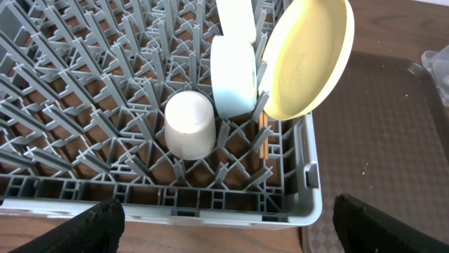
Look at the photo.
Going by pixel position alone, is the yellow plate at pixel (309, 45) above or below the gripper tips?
Above
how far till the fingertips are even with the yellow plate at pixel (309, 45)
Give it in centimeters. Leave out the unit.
26.3
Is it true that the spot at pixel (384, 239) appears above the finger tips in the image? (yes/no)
No
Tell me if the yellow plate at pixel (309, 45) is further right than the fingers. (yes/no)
Yes
